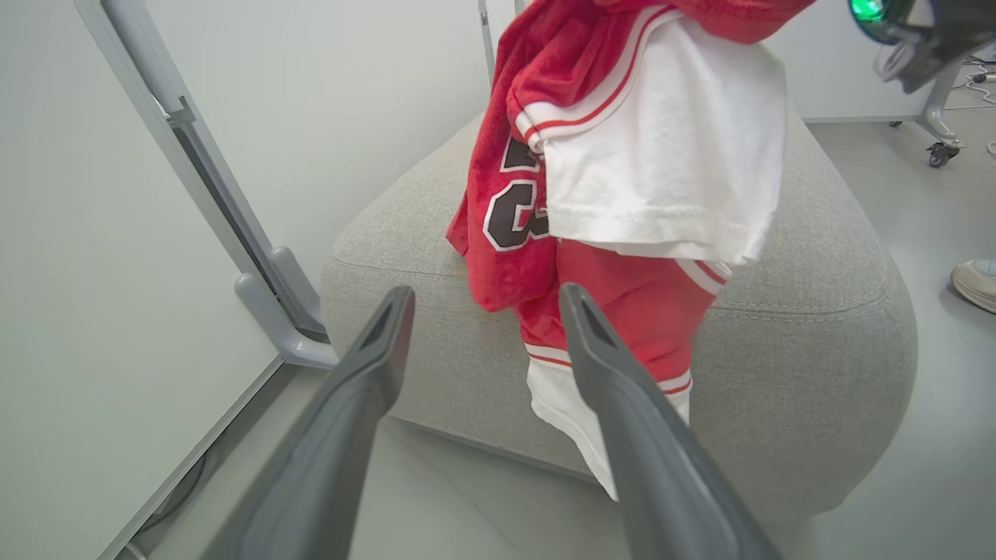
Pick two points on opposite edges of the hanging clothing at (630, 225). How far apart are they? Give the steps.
Actual size ≈ 15.0 cm
Opposite edges: (467, 181), (754, 260)
Size in pixels = sqrt((754 - 467)^2 + (260 - 181)^2) = 298 px
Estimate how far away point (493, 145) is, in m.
0.21
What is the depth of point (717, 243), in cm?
17.1
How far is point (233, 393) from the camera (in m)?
0.59
